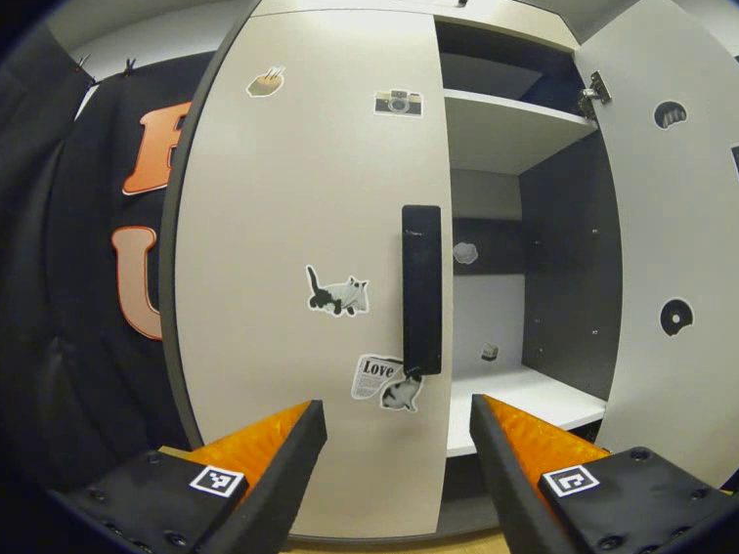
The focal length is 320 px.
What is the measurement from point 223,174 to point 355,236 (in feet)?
0.472

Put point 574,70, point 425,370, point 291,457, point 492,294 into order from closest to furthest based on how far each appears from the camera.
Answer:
point 291,457, point 425,370, point 574,70, point 492,294

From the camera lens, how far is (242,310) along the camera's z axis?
0.259 metres

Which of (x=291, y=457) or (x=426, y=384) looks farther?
(x=426, y=384)

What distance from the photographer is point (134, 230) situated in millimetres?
628

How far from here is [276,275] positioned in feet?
0.849

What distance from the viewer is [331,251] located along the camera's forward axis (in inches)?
10.22

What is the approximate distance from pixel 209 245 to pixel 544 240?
0.497 m

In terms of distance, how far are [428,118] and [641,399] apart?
0.442 metres

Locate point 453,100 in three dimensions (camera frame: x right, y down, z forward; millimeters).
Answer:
(94, -235, 302)

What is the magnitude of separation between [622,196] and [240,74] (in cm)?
48.2

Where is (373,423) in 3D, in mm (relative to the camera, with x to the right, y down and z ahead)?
(1, 157, 266)

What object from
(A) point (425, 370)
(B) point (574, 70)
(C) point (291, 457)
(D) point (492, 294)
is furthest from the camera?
(D) point (492, 294)

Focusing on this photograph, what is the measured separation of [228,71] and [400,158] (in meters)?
0.241

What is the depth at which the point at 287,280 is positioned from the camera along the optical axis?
0.850 ft

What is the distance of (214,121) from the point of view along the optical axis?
0.255 m

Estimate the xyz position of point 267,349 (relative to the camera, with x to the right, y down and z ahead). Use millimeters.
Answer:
(-91, 73, 261)

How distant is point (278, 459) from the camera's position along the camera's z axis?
3.70 inches

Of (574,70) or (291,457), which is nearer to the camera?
(291,457)

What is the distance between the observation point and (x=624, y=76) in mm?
206

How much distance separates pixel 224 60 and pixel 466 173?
1.482ft

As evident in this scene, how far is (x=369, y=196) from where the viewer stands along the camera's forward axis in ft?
0.852

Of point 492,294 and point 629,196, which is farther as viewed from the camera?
point 492,294
